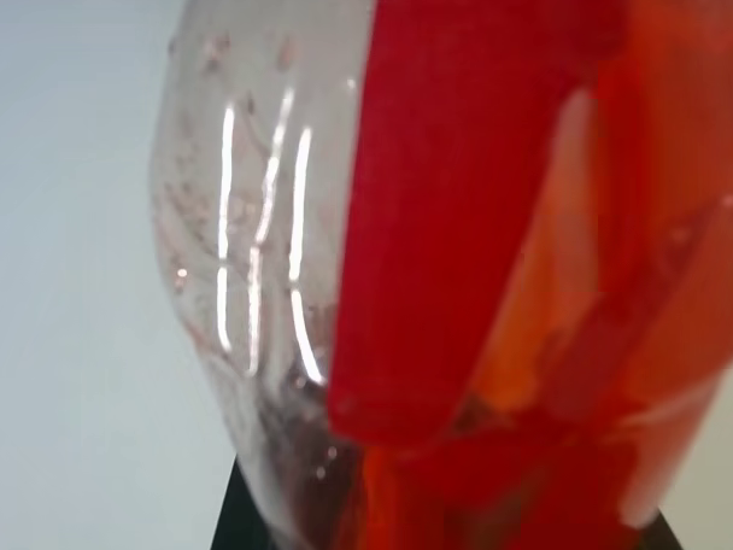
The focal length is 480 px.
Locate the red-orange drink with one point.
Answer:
(607, 346)

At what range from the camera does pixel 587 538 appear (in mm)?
71

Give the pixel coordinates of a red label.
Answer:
(463, 211)

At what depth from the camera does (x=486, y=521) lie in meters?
0.070

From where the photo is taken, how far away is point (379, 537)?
6.8cm

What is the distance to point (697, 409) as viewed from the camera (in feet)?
0.750

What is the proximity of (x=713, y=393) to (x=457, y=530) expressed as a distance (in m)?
0.224

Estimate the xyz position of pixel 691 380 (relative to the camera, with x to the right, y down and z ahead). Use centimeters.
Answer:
(15.7, 5.1, 22.7)

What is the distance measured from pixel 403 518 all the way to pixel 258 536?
2.1cm

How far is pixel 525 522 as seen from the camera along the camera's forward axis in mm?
73

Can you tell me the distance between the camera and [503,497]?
0.245 feet

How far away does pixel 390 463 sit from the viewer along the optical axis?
8.1cm

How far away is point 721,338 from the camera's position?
8.98 inches

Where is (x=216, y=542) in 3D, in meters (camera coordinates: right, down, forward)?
(-0.021, 0.037, 0.064)
